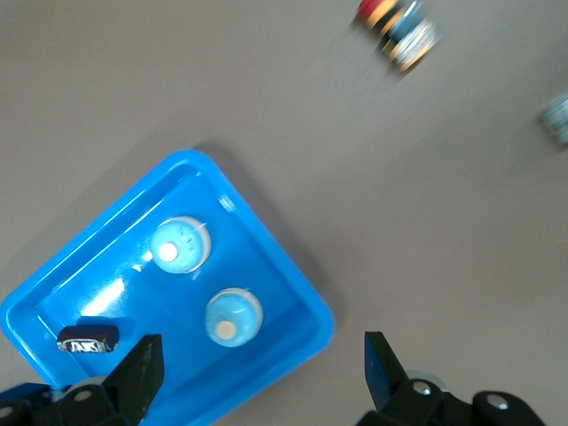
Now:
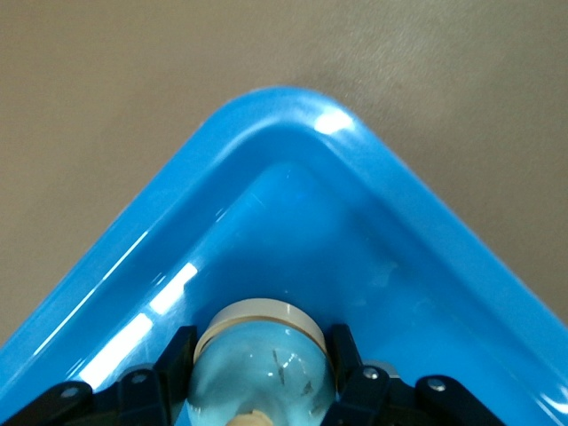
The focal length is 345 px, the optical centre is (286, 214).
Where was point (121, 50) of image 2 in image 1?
[137, 120]
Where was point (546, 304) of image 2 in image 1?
[286, 238]
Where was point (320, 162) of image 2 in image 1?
[203, 174]
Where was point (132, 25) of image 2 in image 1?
[143, 112]
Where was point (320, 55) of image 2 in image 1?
[211, 133]
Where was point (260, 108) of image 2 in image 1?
[179, 156]
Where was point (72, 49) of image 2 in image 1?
[119, 117]
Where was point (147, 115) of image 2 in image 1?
[145, 147]
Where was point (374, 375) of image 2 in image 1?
on the gripper
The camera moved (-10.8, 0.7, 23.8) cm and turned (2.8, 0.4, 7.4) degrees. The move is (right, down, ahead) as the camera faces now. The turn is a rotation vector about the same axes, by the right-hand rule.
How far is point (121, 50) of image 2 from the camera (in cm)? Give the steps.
Match in image 1: (137, 120)
Lens distortion: small
Without the rotation = (137, 120) rotated by (-2.8, -0.4, -7.4) degrees = (126, 157)
Disparity in y = 157 - 50 = 107 px
Pixels from centre = 157 - 214 = -57 px
Depth = (focal length · move down - pixels from centre · move ahead) / disparity = (345 · 0.7 - (-57) · 23.8) / 107 = (241.5 - (-1356.6)) / 107 = 1598.1 / 107 = 14.9 cm
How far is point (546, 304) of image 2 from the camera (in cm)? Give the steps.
Match in image 1: (286, 238)
Lens distortion: small
Without the rotation = (286, 238) rotated by (-2.8, -0.4, -7.4) degrees = (288, 255)
Disparity in x = 288 - 546 = -258 px
Pixels from centre = 288 - 286 = 2 px
Depth = (focal length · move right - pixels from centre · move ahead) / disparity = (345 · (-10.8) - 2 · 23.8) / (-258) = (-3726 - 47.6) / (-258) = -3773.6 / (-258) = 14.6 cm
